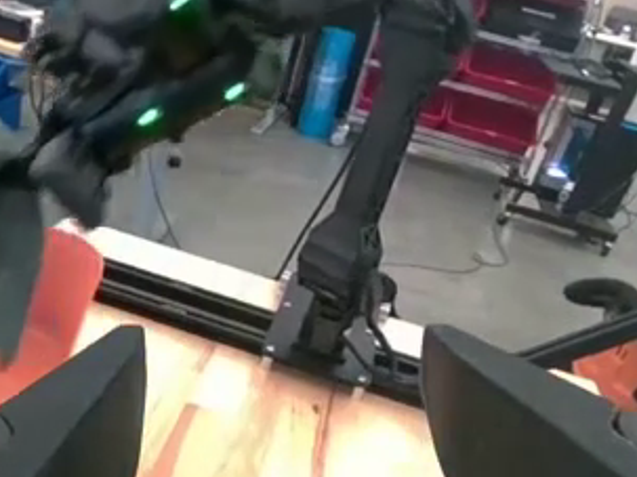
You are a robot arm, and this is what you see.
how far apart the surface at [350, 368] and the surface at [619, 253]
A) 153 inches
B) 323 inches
A
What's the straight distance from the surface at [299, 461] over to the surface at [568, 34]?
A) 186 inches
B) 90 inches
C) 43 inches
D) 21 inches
A
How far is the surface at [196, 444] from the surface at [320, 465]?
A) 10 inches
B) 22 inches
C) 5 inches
C
